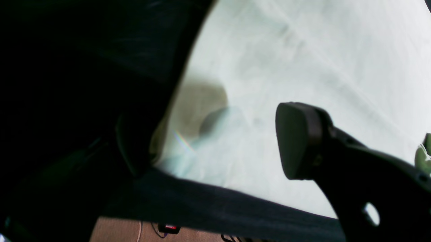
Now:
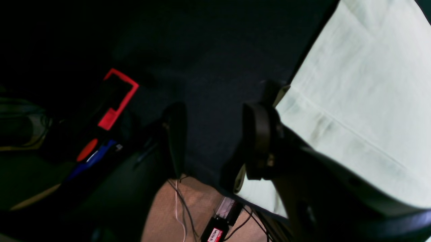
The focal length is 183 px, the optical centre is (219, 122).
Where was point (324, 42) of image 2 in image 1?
out of view
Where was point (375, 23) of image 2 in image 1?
out of view
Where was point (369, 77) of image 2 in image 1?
out of view
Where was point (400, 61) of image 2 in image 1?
out of view
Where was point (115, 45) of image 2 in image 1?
out of view
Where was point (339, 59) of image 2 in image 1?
out of view
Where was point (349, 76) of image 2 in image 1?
out of view
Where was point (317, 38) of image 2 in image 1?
out of view
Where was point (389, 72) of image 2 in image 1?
out of view
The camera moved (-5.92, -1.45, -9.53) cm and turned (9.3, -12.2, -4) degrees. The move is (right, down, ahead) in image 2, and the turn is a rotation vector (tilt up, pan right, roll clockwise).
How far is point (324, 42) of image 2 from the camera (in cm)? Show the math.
Same point in image 1: out of view, so can't triangulate
Depth by eye ≈ 22.1 cm
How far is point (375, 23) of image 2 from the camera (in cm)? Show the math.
Same point in image 1: out of view, so can't triangulate
Depth by eye ≈ 23.3 cm
